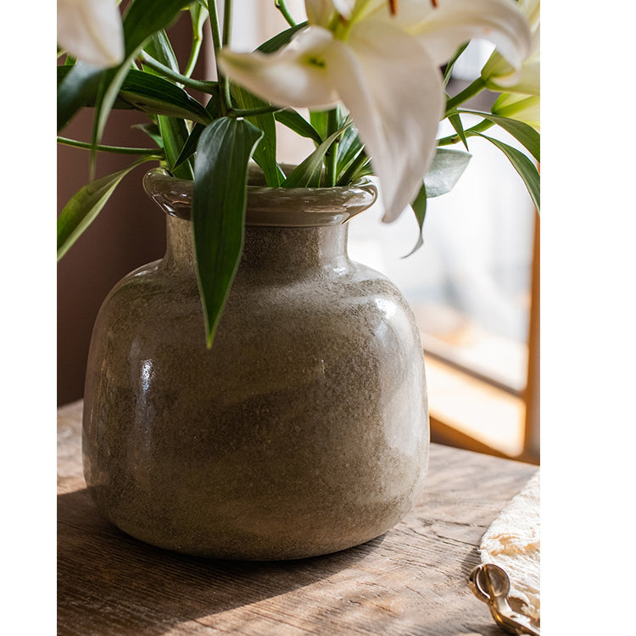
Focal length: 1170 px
Camera distance of the green leaf at (220, 210)? Use cm. Answer in JSON.
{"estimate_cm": 64.3}
i need the depth for the lily petal at (389, 104)
Use cm. Answer in JSON.
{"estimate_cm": 57.9}
distance the vase body at (259, 391) and the vase lip at (270, 199)
Use cm. Answer in JSON.
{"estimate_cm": 11.9}
I need the actual distance from the lily petal at (389, 104) to the green leaf at (220, 210), not the on-screen one. Use cm. Answer in JSON.
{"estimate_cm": 11.9}
Would you say the vase lip at (270, 199) sits under 30 cm away from the camera? Answer in JSON.
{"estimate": false}
